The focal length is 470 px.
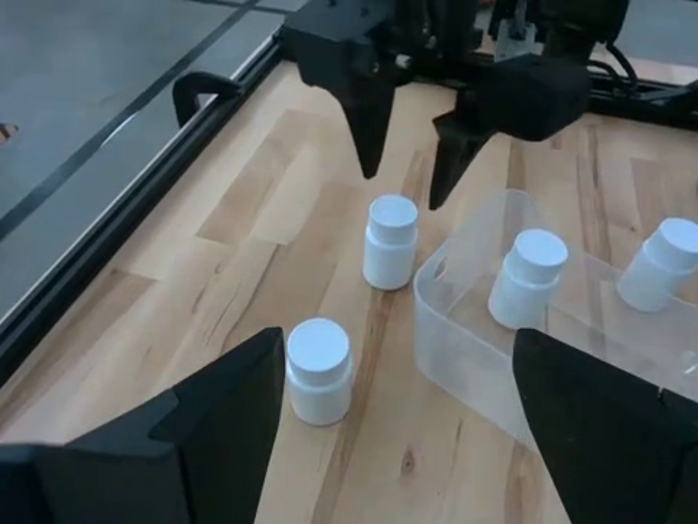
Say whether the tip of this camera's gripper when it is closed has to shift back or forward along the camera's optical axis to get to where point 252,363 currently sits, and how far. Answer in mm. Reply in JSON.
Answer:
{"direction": "back", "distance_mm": 25}

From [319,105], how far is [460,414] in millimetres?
430

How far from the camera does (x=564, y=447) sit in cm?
8.4

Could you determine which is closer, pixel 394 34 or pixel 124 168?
pixel 394 34

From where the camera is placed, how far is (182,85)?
1.889ft

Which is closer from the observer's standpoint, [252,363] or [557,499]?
[252,363]

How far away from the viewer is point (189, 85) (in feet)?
1.89

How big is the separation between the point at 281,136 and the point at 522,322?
1.139ft

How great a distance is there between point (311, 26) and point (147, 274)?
0.27m

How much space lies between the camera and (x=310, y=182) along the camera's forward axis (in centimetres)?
49.8

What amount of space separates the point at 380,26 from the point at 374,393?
0.24 metres

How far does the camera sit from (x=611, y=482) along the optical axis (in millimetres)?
71

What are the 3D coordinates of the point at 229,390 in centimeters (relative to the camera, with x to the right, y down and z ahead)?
(-1.9, 2.0, 7.4)

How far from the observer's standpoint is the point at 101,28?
3.21m

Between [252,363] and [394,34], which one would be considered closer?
[252,363]

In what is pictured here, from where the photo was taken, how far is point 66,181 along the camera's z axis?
2.16 metres

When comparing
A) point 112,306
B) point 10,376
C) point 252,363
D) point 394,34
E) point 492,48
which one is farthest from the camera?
point 492,48

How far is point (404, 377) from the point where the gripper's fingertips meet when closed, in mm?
247

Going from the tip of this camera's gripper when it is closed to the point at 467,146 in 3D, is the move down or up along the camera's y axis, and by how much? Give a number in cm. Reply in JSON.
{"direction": "up", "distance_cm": 8.8}

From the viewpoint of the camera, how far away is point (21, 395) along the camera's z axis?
33.1 cm

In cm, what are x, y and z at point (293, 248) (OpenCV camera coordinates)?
(-5.1, -1.2, 43.2)

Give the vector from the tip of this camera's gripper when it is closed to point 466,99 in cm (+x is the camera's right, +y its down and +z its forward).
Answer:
(5.1, -10.7, 14.3)

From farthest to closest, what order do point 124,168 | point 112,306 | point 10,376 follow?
point 124,168, point 112,306, point 10,376

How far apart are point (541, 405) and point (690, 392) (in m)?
0.33

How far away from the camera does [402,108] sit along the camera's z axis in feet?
1.99

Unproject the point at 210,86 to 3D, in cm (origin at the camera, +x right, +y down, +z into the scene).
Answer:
(-16.8, -21.2, 57.4)

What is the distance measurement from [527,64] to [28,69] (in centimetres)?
343.5
